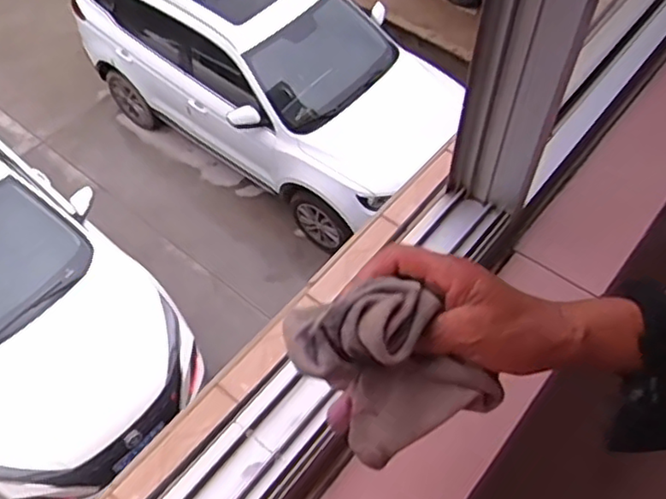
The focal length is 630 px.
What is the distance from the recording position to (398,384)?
38.6 cm

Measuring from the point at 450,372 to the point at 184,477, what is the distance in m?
0.271

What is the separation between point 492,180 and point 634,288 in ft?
0.885

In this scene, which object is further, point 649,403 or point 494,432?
point 494,432

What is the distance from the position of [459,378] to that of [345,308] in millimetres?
87

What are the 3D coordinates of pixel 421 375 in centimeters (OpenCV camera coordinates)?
(5.3, 7.6, 38.3)

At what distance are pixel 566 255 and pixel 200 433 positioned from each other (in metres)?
0.399

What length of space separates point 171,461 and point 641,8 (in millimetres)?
859

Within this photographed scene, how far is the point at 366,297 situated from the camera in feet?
1.159

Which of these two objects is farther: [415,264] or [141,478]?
[141,478]

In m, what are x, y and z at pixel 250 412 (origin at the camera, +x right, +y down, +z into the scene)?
(-0.070, 0.139, 0.540)

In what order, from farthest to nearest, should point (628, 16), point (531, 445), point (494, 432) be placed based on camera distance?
point (628, 16) → point (531, 445) → point (494, 432)

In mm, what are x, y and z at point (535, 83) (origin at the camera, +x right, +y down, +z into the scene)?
(181, -149, 566)

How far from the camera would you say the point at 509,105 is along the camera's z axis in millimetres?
578

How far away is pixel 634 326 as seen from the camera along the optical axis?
1.229 feet

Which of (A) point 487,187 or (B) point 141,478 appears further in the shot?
(A) point 487,187

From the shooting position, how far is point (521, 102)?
57.4cm

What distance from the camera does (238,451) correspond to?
52.9 cm

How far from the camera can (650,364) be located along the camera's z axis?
37.6 cm

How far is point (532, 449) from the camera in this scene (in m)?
0.584

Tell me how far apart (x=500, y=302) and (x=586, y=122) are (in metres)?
0.754

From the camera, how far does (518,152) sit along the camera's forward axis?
60.9cm

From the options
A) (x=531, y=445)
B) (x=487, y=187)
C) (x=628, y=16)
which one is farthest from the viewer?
(x=628, y=16)
